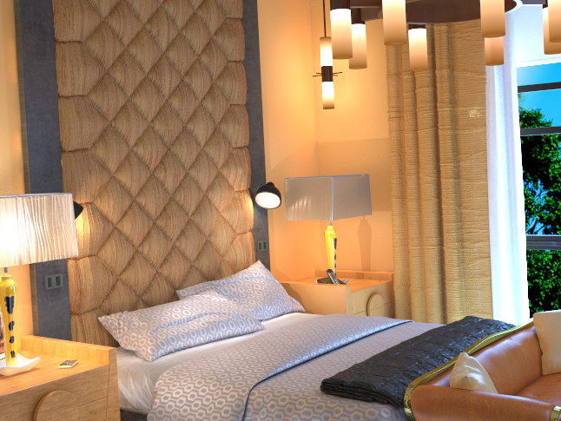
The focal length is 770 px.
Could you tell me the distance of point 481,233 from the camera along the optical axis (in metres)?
5.11

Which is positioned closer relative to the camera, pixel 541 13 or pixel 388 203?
pixel 541 13

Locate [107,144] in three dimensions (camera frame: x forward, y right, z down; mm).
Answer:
(4371, -968, -371)

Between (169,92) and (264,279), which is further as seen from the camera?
(264,279)

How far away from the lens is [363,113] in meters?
5.79

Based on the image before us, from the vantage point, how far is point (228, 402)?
3454 mm

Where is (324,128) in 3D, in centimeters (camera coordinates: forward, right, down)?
(603, 35, -65)

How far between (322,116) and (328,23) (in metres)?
0.72

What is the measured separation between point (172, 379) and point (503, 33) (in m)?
2.18

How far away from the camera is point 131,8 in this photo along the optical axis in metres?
4.55

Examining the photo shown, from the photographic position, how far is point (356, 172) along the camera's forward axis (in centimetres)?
587

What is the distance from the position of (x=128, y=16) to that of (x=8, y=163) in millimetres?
1121

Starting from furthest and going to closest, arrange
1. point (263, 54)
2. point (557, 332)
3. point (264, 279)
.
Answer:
point (263, 54), point (264, 279), point (557, 332)

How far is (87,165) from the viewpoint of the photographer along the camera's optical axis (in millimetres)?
4261

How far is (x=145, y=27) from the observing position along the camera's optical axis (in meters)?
4.63

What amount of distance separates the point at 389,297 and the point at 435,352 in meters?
2.04

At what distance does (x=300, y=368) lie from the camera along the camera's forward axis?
12.0 ft

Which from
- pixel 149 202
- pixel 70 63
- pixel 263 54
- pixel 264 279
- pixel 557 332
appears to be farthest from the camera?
pixel 263 54

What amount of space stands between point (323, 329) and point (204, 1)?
2.29m

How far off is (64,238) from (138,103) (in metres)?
1.26

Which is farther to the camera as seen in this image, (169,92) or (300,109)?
(300,109)

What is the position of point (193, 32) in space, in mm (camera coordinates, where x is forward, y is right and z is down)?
(4900, -552, -1130)

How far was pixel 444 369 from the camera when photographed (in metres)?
3.26
